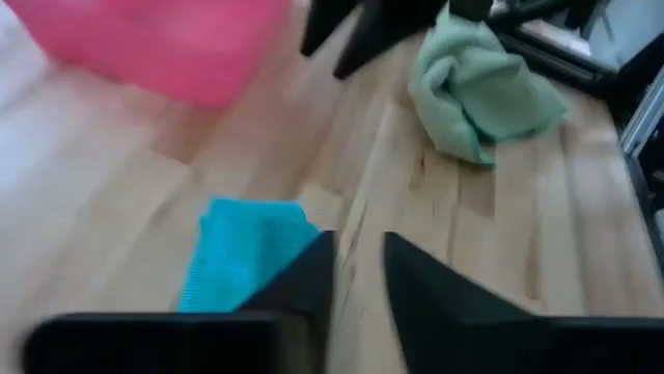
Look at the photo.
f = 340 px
what is distance of the spot at pixel <529, 97> to the camera
About 0.360 m.
Depth-wise, which is further back, the spot at pixel <47, 271> or the spot at pixel <146, 95>?
The spot at pixel <146, 95>.
How far is the spot at pixel <432, 293> from me, looking through this camera?
About 0.065 m.
between the spot at pixel <416, 67> and the spot at pixel <23, 149> which is further from camera
The spot at pixel <416, 67>.
